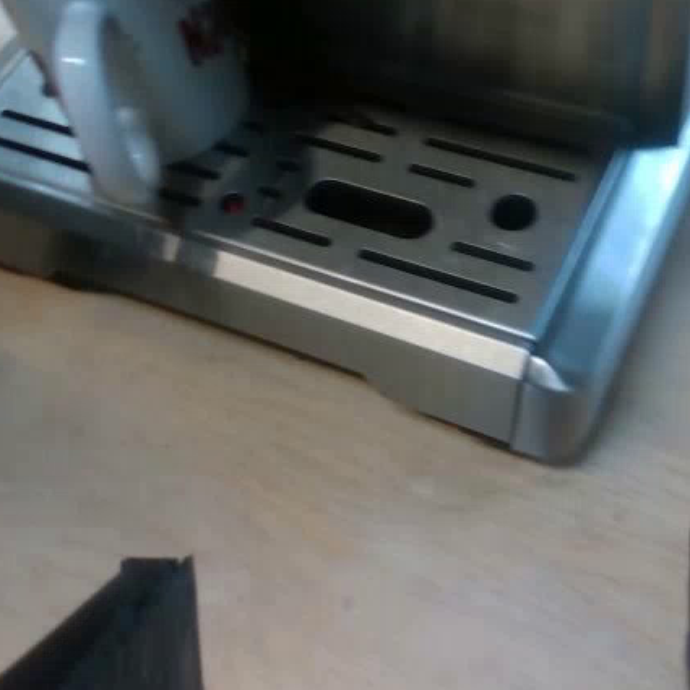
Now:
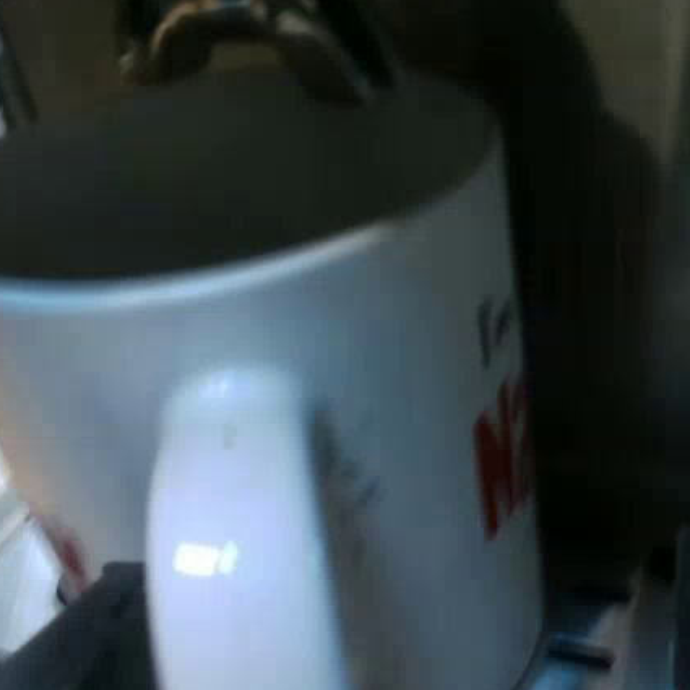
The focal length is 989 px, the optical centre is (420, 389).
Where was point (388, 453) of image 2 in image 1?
[142, 34]
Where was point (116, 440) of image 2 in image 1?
[48, 24]
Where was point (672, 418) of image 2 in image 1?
[311, 23]
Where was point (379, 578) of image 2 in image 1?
[147, 80]
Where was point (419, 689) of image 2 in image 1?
[175, 126]
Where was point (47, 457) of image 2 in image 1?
[27, 28]
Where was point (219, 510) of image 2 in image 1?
[75, 49]
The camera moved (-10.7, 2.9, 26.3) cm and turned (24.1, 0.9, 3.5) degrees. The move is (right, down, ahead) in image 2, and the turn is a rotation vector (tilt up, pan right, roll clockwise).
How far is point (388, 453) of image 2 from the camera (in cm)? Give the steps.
Match in image 1: (142, 34)
Lens distortion: small
With the camera's turn undone = (142, 34) rotated by (-24.1, -0.9, -3.5) degrees = (133, 481)
Parallax in x = 133 − 388 = -255 px
Pixels from centre = 133 − 420 = -287 px
Depth = (focal length × move right − pixels from centre × move ahead) ÷ parallax = (989 × (-10.7) − (-287) × 26.3) ÷ (-255) = (-10582.3 − (-7548.1)) ÷ (-255) = -3034.2 ÷ (-255) = 11.9 cm
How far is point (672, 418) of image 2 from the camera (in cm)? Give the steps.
Match in image 1: (311, 23)
Lens distortion: small
With the camera's turn undone = (311, 23) rotated by (-24.1, -0.9, -3.5) degrees = (293, 461)
Parallax in x = 293 − 672 = -379 px
Pixels from centre = 293 − 420 = -127 px
Depth = (focal length × move right − pixels from centre × move ahead) ÷ parallax = (989 × (-10.7) − (-127) × 26.3) ÷ (-379) = (-10582.3 − (-3340.1)) ÷ (-379) = -7242.2 ÷ (-379) = 19.1 cm
